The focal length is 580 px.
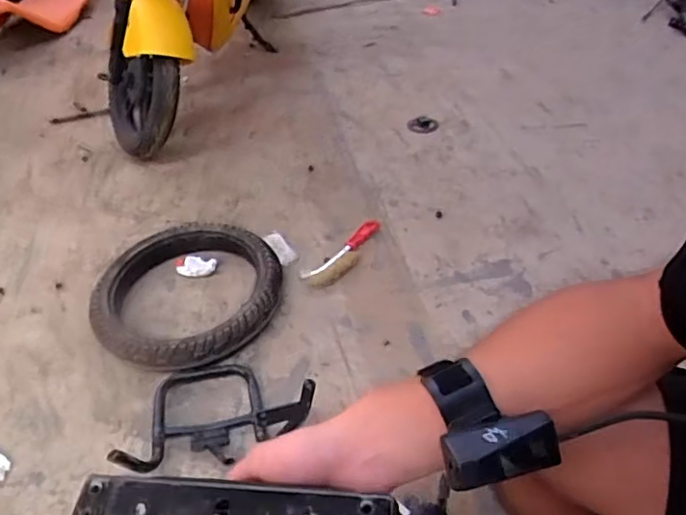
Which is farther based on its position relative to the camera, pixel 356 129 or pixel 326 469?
pixel 356 129

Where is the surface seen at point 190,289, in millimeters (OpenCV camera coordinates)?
(-307, 65, 1164)

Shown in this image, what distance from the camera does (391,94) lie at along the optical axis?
5.781ft

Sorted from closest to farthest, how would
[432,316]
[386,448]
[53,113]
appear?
[386,448] → [432,316] → [53,113]

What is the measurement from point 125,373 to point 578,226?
0.965 m

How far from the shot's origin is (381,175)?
1.425 metres

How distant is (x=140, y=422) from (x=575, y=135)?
1287mm

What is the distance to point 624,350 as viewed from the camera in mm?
384

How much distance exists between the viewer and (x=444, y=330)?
1067 mm

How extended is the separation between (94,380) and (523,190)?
39.42 inches

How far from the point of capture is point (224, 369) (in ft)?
3.316

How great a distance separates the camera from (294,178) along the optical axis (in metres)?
1.388

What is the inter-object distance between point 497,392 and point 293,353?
2.277ft

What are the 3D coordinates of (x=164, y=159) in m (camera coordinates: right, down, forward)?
(-0.457, -0.250, 1.480)

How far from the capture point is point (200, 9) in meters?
1.499

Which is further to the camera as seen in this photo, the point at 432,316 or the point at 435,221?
the point at 435,221

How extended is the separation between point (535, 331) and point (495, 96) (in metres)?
1.467

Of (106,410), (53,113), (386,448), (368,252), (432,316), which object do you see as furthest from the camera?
(53,113)

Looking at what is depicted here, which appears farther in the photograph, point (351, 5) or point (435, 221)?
point (351, 5)

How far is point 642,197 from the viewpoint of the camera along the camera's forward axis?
4.303ft

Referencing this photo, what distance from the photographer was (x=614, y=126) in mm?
1568

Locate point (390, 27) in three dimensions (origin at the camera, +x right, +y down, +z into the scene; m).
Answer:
(0.178, -0.856, 2.153)

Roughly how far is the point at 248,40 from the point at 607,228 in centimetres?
139.2
